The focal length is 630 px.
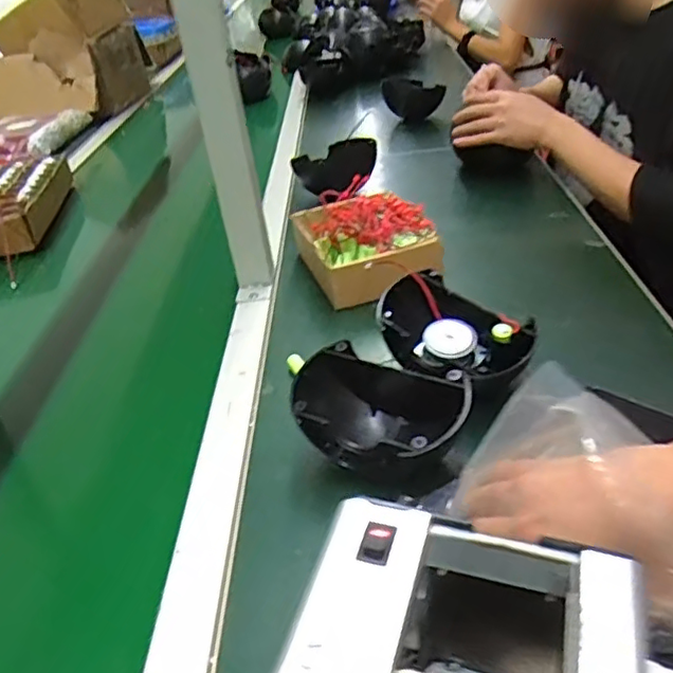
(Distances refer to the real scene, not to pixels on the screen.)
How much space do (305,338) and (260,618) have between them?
0.314m

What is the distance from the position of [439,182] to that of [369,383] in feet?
1.789

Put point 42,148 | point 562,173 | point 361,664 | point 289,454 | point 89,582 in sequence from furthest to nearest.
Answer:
point 42,148
point 89,582
point 562,173
point 289,454
point 361,664

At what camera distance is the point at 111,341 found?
41.72 inches

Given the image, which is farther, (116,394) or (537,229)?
(116,394)

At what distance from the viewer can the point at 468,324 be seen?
21.74 inches

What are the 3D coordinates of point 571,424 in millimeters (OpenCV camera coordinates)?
(114, 43, 305)

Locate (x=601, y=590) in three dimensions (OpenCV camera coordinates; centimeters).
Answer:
(10.0, 9.6, 23.7)

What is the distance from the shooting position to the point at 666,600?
0.273m

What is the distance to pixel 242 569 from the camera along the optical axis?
43.0 centimetres

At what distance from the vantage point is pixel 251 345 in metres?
0.664

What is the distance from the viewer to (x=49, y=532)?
3.323ft

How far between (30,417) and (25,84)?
3.320ft

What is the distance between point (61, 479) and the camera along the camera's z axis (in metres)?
1.036

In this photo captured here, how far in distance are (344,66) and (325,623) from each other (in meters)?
1.536

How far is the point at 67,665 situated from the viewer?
0.973m

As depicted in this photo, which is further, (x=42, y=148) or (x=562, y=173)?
(x=42, y=148)

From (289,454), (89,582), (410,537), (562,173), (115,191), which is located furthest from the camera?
(115,191)

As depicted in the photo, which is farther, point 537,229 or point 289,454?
point 537,229

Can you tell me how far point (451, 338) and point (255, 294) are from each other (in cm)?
28.3

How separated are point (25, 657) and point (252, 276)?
68.9 cm

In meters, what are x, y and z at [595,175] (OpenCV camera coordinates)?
(0.349, -0.218, 0.847)

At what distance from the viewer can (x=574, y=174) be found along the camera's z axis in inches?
34.69
